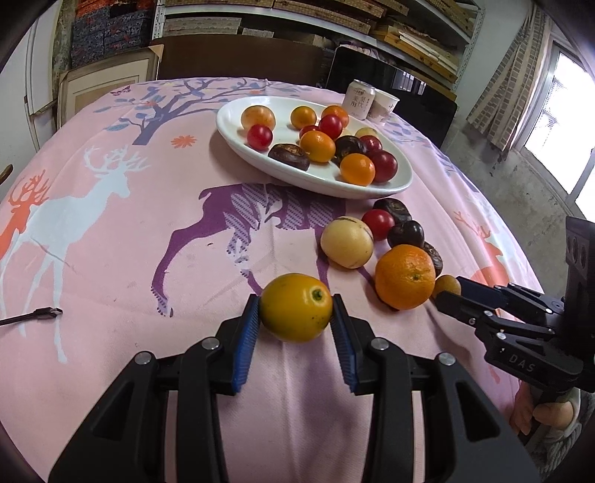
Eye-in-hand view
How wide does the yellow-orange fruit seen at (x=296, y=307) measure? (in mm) Approximately 35 mm.
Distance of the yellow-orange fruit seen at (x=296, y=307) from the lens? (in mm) Estimated at 102 mm.
